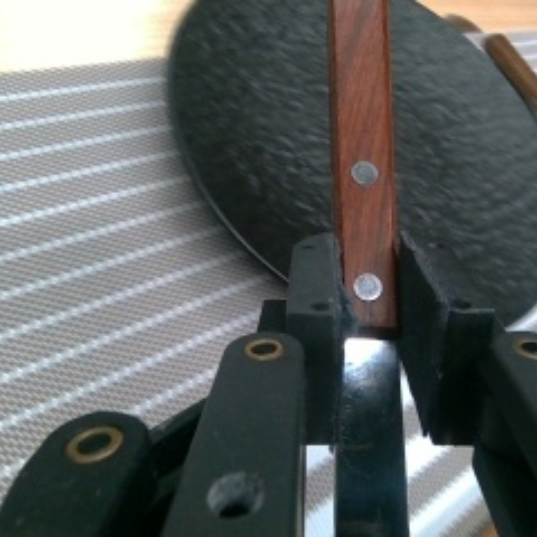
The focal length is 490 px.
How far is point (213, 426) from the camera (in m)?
0.056
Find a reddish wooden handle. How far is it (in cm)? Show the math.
Location: (359, 41)
Edges: (334, 167), (392, 165)
Span in the image = √((392 - 334)² + (167 - 165)²) = 58 px
True span ≈ 1.2 cm
Depth = focal length · true span / span in the image = 490 · 1.2 / 58 = 10.1 cm
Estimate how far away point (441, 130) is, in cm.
26.4
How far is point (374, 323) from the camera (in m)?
0.093
